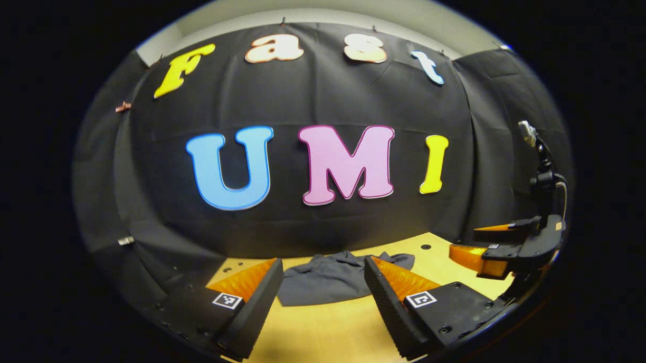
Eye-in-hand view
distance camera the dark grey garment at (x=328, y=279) 53.0 centimeters
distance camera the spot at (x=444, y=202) 72.1 centimeters
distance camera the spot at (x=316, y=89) 53.6 centimeters
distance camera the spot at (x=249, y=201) 57.0 centimeters
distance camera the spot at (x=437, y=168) 66.3 centimeters
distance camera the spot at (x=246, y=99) 50.3 centimeters
